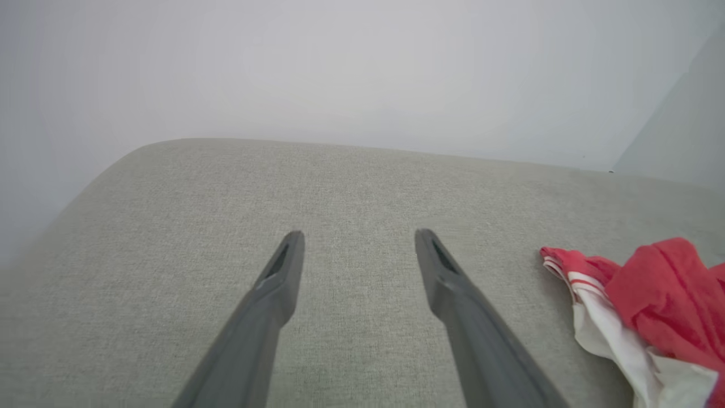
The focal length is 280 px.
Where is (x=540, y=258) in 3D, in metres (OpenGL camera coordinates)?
(0.167, -0.060, -0.253)

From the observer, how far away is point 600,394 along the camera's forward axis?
16.9 cm

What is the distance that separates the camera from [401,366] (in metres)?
0.178

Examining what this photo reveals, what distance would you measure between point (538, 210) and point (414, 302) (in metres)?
0.198

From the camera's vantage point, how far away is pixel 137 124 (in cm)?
50.7

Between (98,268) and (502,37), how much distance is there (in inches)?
25.22

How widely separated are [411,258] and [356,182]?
123 millimetres

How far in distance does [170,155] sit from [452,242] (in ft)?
1.220

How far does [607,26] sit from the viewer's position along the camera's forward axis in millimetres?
487

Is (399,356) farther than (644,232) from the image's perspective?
No

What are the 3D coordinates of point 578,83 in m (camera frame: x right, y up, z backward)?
(0.447, 0.227, -0.551)

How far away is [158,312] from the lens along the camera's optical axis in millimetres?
192

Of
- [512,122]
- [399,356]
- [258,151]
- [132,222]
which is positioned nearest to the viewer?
[399,356]

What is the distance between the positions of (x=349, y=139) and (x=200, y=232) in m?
0.373

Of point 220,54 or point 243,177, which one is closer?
point 243,177

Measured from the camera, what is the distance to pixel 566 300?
0.221 meters

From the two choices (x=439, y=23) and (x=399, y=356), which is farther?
(x=439, y=23)

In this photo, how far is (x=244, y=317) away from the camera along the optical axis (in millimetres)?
67

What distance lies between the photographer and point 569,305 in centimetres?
21.8

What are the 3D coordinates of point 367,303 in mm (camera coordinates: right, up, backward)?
(5, -83, -209)

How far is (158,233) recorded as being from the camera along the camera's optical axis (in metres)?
0.253

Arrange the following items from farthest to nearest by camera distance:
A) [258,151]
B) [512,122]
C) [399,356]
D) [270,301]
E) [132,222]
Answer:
[512,122] > [258,151] > [132,222] > [399,356] > [270,301]

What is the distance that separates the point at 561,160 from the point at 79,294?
85.2 cm
